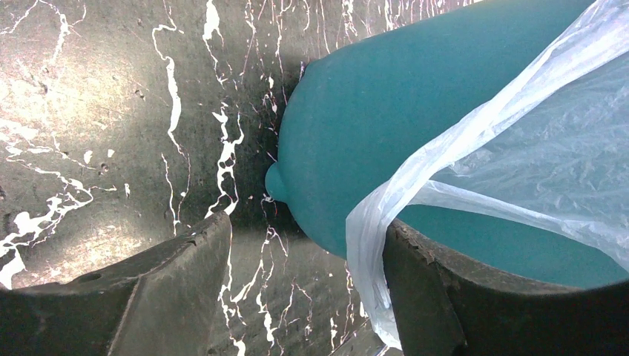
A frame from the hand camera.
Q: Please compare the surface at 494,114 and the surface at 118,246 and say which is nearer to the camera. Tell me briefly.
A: The surface at 494,114 is closer to the camera.
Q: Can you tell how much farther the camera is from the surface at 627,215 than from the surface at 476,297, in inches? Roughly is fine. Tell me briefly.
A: About 3 inches further away.
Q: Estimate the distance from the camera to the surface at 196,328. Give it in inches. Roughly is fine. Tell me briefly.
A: Somewhere near 4 inches.
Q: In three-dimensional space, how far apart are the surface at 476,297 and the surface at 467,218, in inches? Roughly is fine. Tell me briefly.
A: Around 4 inches, point to point.
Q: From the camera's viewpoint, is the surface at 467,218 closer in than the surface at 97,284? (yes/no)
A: No
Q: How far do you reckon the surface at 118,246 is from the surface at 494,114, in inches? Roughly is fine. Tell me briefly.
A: Somewhere around 8 inches.
